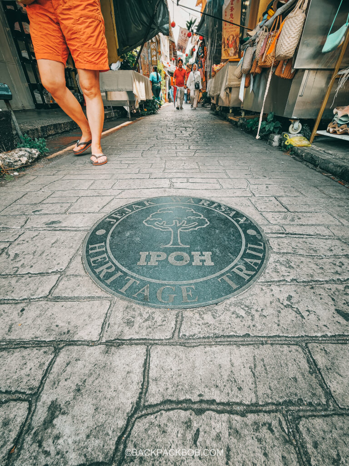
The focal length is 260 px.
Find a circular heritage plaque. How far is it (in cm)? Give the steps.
Location: (175, 252)
Endpoints: (83, 252), (267, 251)
Apparent size = √((267 - 83)² + (252 - 251)²) = 184 px
Actual size ≈ 52.5 cm
Distance from the camera = focal length × actual size / apparent size = 260 × 52.5 / 184 = 74.2 cm
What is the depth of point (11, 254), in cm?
75.5
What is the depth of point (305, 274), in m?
0.691
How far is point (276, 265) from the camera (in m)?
0.716
